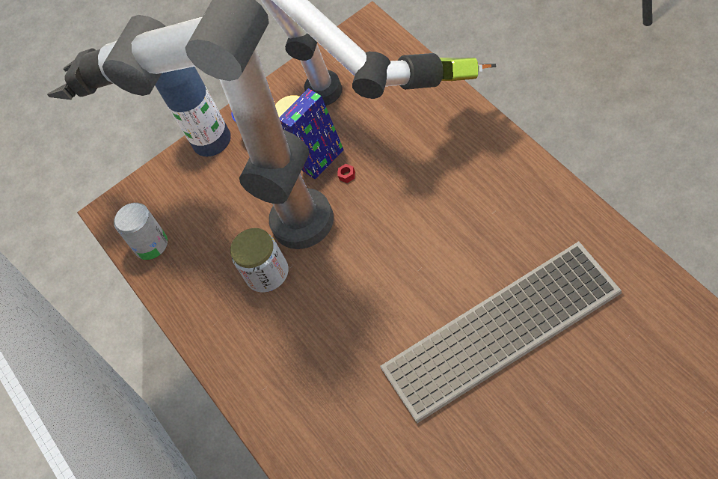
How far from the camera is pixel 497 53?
3392 millimetres

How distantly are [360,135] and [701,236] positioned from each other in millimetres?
1071

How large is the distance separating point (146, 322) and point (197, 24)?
154.2 cm

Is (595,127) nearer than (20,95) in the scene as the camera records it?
Yes

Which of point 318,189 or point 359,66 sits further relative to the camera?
point 318,189

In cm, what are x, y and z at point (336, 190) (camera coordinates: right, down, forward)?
(-4.6, -10.0, 228.2)

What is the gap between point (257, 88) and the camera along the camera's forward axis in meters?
1.85

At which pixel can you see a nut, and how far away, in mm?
[348, 177], 2272 mm

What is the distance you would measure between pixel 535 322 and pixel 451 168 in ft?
1.30

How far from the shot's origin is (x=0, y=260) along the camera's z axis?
7.431 ft

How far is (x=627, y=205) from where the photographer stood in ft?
9.87

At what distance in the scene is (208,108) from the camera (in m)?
2.31

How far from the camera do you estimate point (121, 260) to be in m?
2.32

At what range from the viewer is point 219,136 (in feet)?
7.80

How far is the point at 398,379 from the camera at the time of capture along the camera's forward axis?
79.10 inches

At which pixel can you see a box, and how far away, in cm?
(313, 131), 222.4 cm

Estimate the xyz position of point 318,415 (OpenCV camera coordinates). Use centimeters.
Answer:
(-7.3, 31.6, 202.6)

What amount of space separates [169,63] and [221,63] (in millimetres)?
171

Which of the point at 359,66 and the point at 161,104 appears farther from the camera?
the point at 161,104
